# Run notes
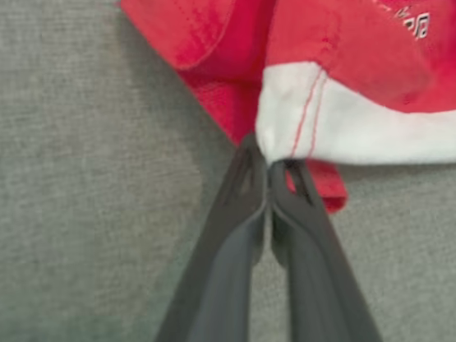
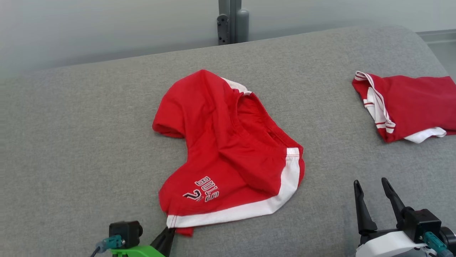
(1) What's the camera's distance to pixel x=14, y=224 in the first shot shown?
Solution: around 11.3 centimetres
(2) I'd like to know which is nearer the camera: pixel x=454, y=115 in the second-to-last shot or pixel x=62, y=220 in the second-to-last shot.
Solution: pixel x=62, y=220 in the second-to-last shot
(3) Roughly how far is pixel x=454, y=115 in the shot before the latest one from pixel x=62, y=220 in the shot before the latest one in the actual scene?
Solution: around 15.5 centimetres
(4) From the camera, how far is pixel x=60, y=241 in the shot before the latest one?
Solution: around 11.6 centimetres
